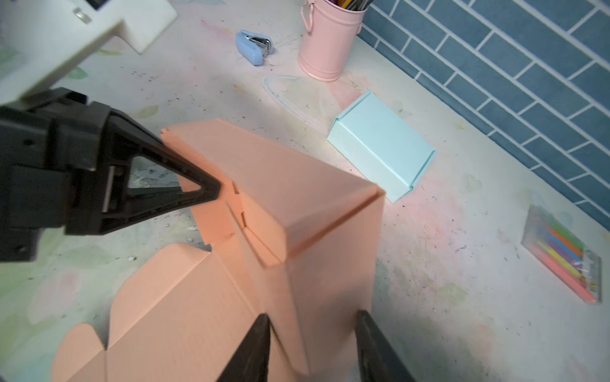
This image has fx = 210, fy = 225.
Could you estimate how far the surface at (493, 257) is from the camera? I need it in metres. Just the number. 0.364
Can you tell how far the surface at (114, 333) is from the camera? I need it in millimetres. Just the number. 180
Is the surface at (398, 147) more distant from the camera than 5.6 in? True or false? True
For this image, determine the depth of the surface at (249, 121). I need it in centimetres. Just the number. 34.0
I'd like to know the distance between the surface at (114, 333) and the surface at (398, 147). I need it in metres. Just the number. 0.392
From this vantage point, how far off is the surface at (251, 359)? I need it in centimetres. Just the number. 6.8
